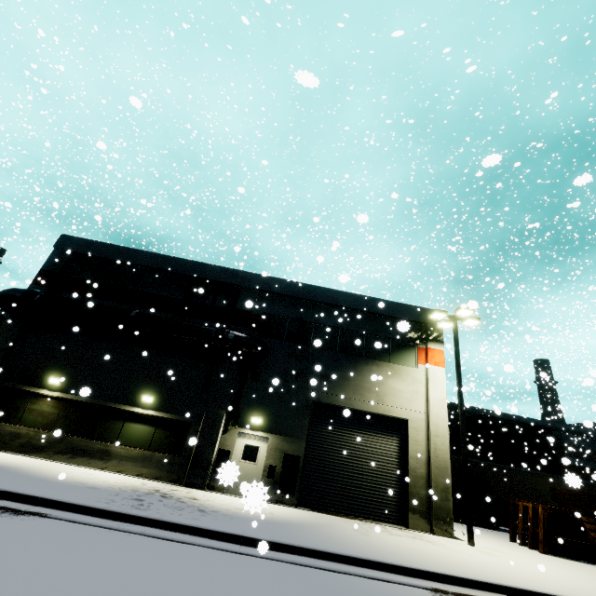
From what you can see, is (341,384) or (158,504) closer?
(158,504)

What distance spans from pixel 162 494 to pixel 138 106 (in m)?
11.3

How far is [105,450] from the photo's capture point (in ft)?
43.4

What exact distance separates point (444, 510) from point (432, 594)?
809 cm

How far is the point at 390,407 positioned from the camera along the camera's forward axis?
15328 millimetres

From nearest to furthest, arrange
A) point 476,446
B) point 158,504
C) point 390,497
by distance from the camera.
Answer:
point 158,504, point 390,497, point 476,446

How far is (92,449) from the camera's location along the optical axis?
43.3 feet

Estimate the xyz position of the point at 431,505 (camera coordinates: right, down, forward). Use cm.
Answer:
(603, 935, 1345)

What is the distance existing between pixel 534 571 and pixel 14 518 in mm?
14455

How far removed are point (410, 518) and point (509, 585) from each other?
6.44 metres

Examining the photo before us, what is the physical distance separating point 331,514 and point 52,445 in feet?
41.4

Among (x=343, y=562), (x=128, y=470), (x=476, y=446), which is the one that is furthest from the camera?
(x=476, y=446)

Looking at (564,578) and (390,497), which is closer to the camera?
(564,578)

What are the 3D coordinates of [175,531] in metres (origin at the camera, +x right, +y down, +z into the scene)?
(-2.97, 5.65, 7.22)

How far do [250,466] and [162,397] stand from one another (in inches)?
208

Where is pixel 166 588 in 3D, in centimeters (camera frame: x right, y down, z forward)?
(-212, 466, 479)

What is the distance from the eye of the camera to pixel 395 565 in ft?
24.2

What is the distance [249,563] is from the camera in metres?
6.41

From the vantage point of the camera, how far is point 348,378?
1577cm

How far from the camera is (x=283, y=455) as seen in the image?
13.7 metres

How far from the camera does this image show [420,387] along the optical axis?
52.3 ft

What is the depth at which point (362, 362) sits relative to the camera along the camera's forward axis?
1622cm
